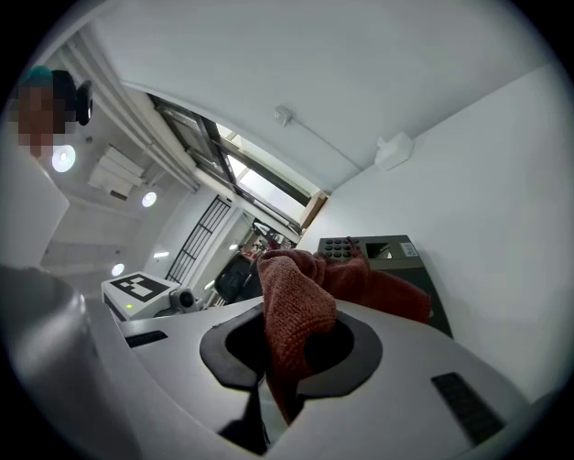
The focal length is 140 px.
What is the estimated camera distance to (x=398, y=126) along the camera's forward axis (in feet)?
1.035

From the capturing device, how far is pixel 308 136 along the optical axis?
634mm

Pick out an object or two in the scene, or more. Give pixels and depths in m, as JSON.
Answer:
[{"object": "cloth", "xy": [296, 306], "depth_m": 0.064}]

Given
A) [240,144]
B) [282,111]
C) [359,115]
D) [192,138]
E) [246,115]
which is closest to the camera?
[359,115]

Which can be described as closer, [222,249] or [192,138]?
[192,138]

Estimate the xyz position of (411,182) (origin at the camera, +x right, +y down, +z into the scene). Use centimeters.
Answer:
(27.0, -10.2, 22.8)

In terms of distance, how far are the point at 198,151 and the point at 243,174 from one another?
5.008 feet

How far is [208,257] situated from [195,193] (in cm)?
247.2

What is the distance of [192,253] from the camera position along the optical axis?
4.351 metres

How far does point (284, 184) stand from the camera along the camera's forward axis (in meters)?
1.843

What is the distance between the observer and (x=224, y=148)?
72.16 inches

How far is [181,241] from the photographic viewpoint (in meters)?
4.328

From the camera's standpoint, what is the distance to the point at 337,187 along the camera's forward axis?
84.5cm

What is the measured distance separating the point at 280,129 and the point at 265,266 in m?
0.843

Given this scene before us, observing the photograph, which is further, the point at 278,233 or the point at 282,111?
the point at 278,233

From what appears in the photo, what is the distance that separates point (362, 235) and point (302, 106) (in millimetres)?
602

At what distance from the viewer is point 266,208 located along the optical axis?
3.663 metres

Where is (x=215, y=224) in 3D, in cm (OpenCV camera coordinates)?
(-251.9, -17.2, 458.1)
